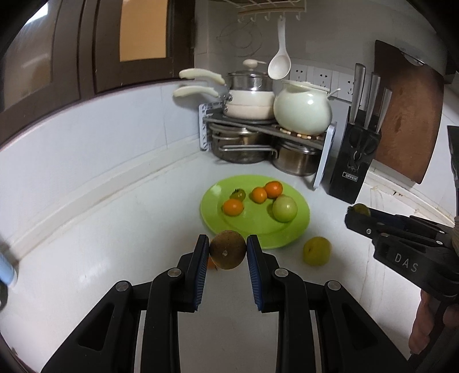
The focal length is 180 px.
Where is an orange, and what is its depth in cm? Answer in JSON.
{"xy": [233, 206], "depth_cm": 32.7}
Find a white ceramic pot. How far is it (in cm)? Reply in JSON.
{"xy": [301, 105], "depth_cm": 33.0}
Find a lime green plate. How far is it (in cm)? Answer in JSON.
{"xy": [257, 220], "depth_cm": 33.1}
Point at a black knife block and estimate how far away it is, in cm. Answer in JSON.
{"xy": [359, 145], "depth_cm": 29.4}
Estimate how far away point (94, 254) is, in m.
0.249
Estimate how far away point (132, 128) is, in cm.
38.9
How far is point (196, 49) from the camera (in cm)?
45.6
